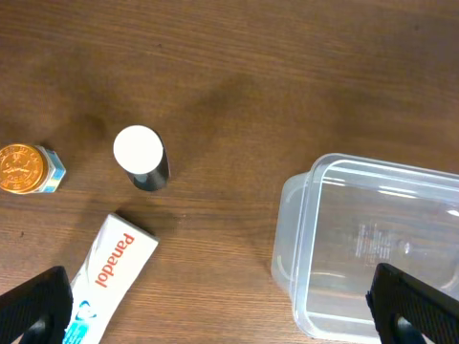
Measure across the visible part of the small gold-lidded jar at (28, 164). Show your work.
Real size ≈ 3.8 cm
Edge pixels: (28, 144), (28, 193)
Apparent size = 193 - 144 = 49 px
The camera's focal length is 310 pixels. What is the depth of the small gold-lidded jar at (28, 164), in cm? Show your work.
Distance from the camera = focal length × real size / apparent size = 310 × 3.8 / 49 = 24.0 cm
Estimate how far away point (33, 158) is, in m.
0.242
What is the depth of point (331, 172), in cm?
23.2
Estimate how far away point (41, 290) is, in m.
0.080
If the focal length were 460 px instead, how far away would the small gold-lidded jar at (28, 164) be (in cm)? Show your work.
Distance from the camera = focal length × real size / apparent size = 460 × 3.8 / 49 = 35.7 cm
